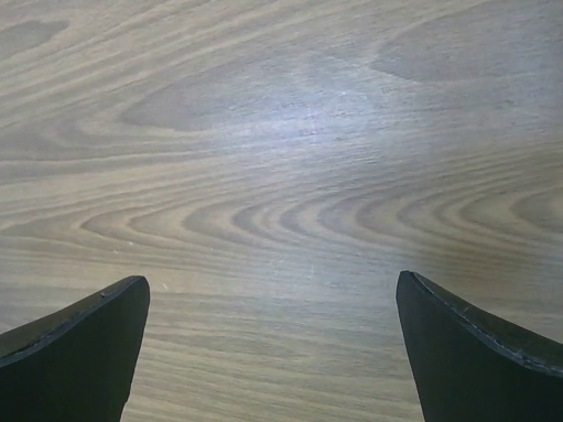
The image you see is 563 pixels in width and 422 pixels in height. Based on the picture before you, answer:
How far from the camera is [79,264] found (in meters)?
0.30

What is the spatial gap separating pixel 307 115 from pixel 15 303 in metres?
0.29

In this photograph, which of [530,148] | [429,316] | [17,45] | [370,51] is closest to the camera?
[429,316]

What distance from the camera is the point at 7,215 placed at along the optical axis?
0.33 meters

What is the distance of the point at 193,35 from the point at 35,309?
0.800 feet

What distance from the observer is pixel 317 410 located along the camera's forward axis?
23.1 cm

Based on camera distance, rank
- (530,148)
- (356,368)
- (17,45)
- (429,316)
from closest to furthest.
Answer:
(429,316)
(530,148)
(356,368)
(17,45)

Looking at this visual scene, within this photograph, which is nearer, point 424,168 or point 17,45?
point 424,168

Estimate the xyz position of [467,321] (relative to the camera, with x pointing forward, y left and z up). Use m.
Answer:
(0.096, -0.042, -0.025)

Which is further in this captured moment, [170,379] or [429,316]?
[170,379]

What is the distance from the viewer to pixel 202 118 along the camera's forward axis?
23.8 cm

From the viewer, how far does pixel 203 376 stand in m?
0.27

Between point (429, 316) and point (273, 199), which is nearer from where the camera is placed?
point (429, 316)

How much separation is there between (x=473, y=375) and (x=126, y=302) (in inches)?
3.73

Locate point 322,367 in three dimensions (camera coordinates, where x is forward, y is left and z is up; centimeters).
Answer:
(22.6, -2.1, -8.2)

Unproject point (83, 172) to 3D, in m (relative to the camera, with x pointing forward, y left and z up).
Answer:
(0.287, 0.130, 0.025)

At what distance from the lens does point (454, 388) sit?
9.8cm

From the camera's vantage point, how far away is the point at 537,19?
0.16 metres

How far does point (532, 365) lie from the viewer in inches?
2.75

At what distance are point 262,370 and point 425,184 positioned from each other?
13.7 centimetres

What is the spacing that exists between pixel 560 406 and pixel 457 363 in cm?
3.7

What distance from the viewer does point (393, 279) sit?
202 millimetres

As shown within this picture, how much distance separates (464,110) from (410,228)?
55 mm
